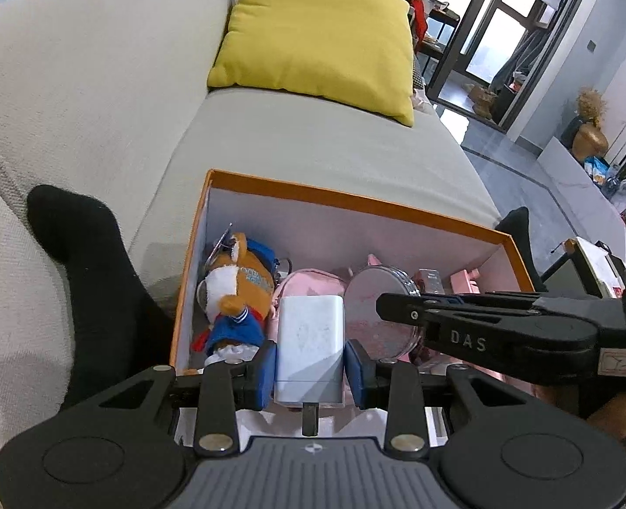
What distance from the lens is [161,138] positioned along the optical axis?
40.2 centimetres

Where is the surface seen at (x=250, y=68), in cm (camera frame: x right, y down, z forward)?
(-12.4, -37.3, 57.7)

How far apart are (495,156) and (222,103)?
2178mm

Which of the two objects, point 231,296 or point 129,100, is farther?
point 129,100

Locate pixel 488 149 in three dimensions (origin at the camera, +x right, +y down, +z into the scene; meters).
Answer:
(1.307, -0.798, 2.118)

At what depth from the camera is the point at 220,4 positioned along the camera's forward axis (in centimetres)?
57.8

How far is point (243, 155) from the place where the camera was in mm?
463

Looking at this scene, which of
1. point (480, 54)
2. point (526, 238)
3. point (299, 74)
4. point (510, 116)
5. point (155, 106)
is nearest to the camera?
point (155, 106)

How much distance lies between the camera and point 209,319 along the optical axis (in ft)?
0.725

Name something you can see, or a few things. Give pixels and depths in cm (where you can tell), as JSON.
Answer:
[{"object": "yellow cushion", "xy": [319, 38], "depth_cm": 60.0}, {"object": "round compact mirror", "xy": [366, 331]}, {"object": "low table", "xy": [596, 261]}, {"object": "white charger", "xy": [311, 344], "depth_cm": 13.4}, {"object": "plush toy", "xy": [236, 300], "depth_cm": 21.7}, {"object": "black sock", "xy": [88, 275], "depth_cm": 20.9}]

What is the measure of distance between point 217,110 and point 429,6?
1.467m

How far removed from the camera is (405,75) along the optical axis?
2.150 feet

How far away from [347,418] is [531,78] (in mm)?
3236

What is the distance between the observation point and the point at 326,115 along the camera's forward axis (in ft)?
1.939

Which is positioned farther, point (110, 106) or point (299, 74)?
point (299, 74)

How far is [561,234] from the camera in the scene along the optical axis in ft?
5.488

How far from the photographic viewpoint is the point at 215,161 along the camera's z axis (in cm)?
44.4
